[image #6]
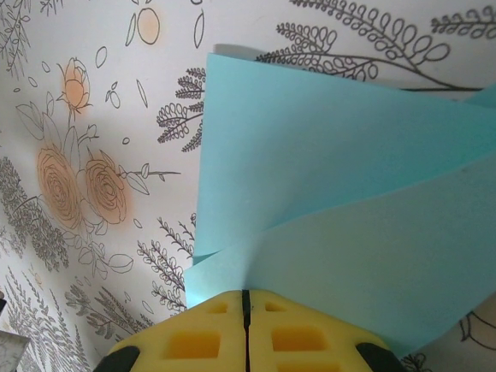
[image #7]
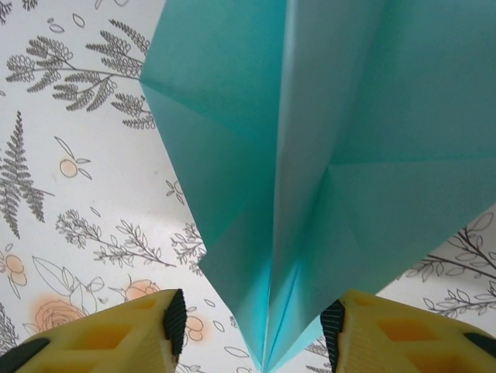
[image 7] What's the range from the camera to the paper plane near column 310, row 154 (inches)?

3.5 inches

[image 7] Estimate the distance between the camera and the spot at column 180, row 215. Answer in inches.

4.8 inches

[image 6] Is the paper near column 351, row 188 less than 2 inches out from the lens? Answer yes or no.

no

